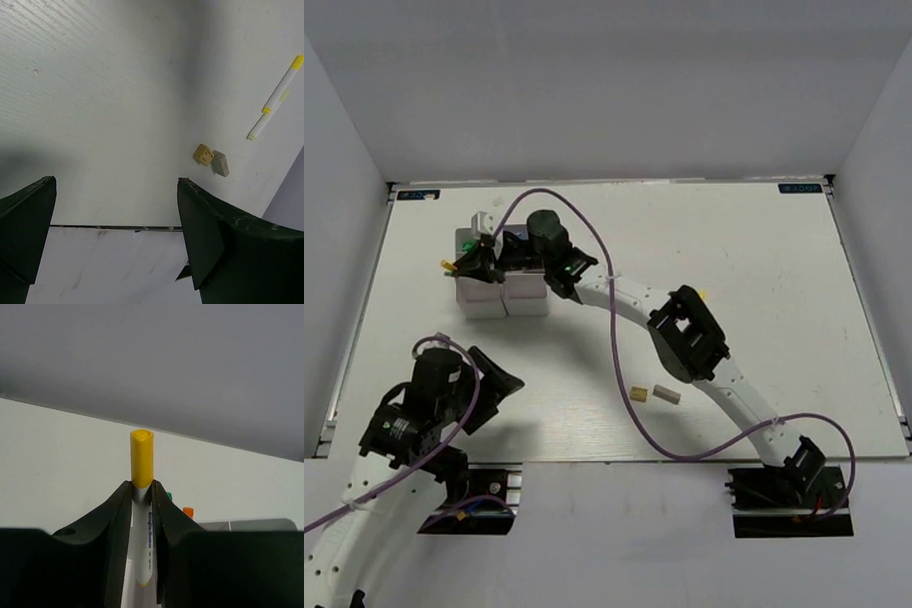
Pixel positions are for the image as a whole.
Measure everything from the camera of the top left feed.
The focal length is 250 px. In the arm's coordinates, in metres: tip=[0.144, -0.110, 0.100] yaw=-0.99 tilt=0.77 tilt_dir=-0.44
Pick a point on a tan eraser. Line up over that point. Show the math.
Tan eraser: pixel (202, 154)
Going straight down, the gripper lands at: (50, 133)
Error right in the picture ≈ 0.210 m
Error up in the picture ≈ -0.088 m
Picture right, in the arm's axes = (cos(yaw), sin(yaw)) = (cos(-0.99), sin(-0.99)) = (0.549, -0.836)
Picture up, in the arm's axes = (-sin(yaw), cos(yaw)) = (0.836, 0.549)
Move = error right · picture right + error up · picture up = 0.210 · (0.549, -0.836) + (-0.088) · (0.836, 0.549) = (0.042, -0.224) m
New position = tip + move = (0.144, -0.110) + (0.042, -0.224) = (0.186, -0.334) m
Length of the move = √(0.042² + (-0.224)²) = 0.228 m
Lined up before the move (within 0.02 m)? 0.228 ≥ 0.02, so no
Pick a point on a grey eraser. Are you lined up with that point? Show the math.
Grey eraser: pixel (220, 163)
Going straight down, the gripper lands at: (50, 133)
Error right in the picture ≈ 0.255 m
Error up in the picture ≈ -0.117 m
Picture right, in the arm's axes = (cos(yaw), sin(yaw)) = (cos(-0.99), sin(-0.99)) = (0.549, -0.836)
Picture up, in the arm's axes = (-sin(yaw), cos(yaw)) = (0.836, 0.549)
Move = error right · picture right + error up · picture up = 0.255 · (0.549, -0.836) + (-0.117) · (0.836, 0.549) = (0.042, -0.277) m
New position = tip + move = (0.144, -0.110) + (0.042, -0.277) = (0.186, -0.387) m
Length of the move = √(0.042² + (-0.277)²) = 0.280 m
Lined up (within 0.02 m)? 0.280 ≥ 0.02, so no
